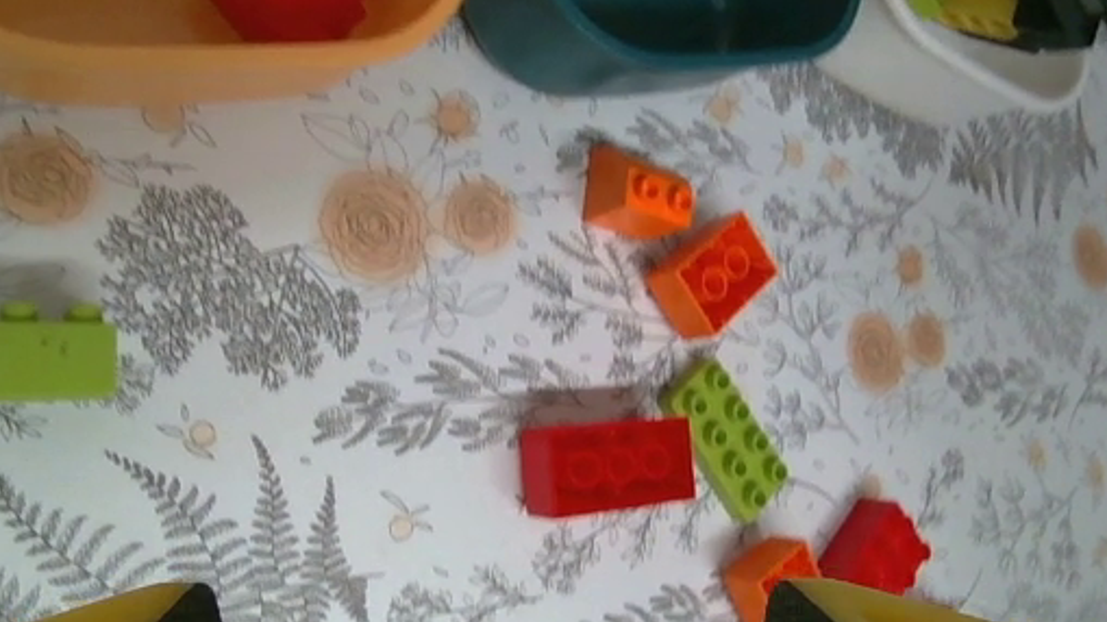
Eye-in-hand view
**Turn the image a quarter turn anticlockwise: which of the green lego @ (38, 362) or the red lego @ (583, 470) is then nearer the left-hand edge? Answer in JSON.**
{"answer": "the green lego"}

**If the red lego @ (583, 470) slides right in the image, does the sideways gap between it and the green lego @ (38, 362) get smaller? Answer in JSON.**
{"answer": "no"}

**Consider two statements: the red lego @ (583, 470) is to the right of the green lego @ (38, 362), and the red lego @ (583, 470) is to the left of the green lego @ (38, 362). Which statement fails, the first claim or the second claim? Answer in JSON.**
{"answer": "the second claim"}

